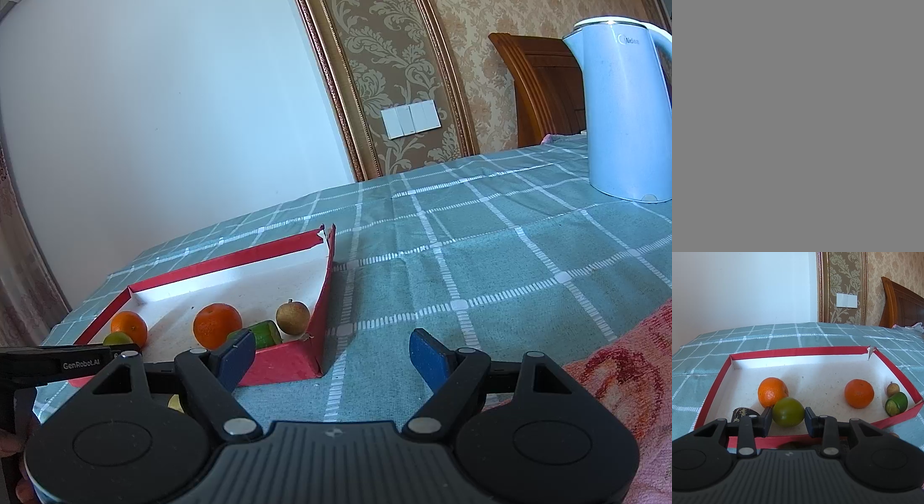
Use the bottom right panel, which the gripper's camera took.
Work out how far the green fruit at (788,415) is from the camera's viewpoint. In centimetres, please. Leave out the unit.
13.3
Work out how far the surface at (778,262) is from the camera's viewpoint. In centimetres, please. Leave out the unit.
61.4
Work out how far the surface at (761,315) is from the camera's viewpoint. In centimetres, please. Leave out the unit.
75.4
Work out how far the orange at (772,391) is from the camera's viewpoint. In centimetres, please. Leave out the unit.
16.9
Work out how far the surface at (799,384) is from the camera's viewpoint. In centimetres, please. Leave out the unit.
24.3
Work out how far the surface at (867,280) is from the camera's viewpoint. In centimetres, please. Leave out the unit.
75.1
